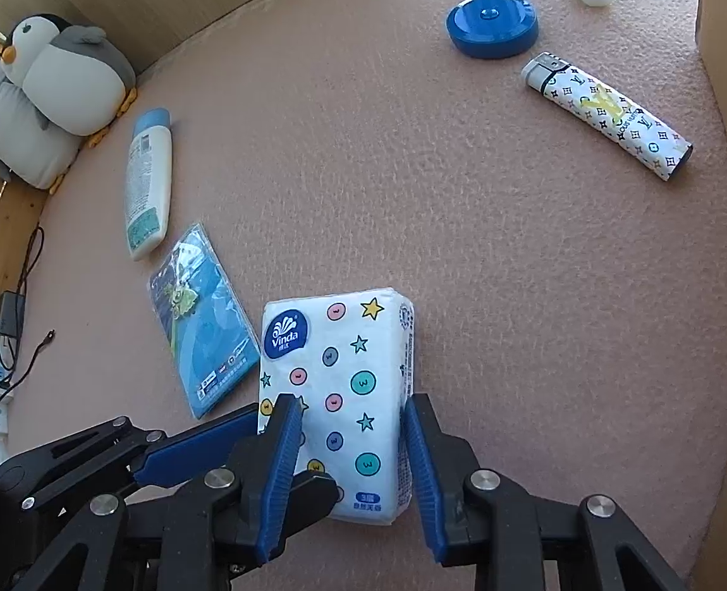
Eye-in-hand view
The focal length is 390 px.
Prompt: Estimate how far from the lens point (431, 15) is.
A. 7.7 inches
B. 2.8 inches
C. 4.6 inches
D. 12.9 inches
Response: A. 7.7 inches

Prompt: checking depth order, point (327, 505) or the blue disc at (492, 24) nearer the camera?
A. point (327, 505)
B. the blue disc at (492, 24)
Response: A. point (327, 505)

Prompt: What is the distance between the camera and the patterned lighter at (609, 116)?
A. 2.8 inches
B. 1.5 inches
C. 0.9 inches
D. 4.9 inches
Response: D. 4.9 inches

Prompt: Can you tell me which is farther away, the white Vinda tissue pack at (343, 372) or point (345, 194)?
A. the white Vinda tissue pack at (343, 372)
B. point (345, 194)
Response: B. point (345, 194)

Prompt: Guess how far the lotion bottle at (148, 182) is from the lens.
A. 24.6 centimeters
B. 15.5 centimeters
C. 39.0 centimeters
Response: A. 24.6 centimeters

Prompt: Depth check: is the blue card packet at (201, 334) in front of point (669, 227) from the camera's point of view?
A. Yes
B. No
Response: B. No

